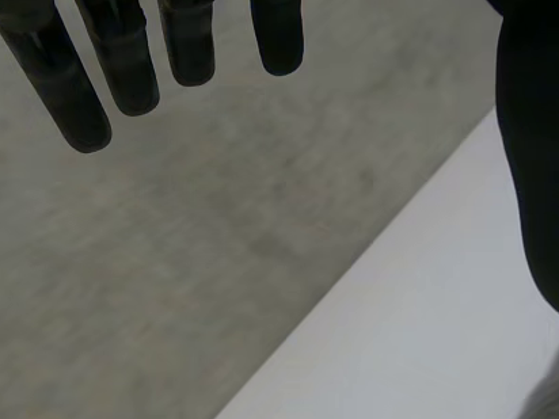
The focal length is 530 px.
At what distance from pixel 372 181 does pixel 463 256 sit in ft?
0.955

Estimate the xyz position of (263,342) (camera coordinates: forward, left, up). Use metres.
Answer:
(0.694, 0.020, -0.176)

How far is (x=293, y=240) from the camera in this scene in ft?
2.385

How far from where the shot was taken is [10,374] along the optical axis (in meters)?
0.592

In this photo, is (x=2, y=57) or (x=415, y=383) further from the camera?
(x=2, y=57)

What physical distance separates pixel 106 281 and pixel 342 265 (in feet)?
1.035

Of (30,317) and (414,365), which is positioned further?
(30,317)

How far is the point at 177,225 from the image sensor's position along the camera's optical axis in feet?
2.224

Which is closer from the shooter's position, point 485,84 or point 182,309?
point 182,309

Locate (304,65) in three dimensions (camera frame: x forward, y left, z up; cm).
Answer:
(76.7, -3.6, 20.1)

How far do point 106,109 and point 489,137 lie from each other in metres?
0.519

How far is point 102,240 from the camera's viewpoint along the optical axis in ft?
2.118

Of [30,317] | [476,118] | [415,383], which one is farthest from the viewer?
[476,118]

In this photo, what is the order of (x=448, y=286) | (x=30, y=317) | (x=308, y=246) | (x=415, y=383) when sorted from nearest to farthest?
(x=415, y=383) < (x=448, y=286) < (x=30, y=317) < (x=308, y=246)

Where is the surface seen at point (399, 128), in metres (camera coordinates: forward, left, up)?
(0.806, -0.180, 0.121)

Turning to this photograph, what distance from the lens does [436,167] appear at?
0.818 meters

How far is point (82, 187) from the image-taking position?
646 mm

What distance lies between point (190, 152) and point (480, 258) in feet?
1.271

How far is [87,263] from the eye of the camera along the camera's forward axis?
63.7cm

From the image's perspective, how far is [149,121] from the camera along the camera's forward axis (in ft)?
2.248

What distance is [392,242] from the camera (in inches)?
27.51

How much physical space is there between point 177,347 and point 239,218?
0.184 metres

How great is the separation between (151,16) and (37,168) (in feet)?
0.793
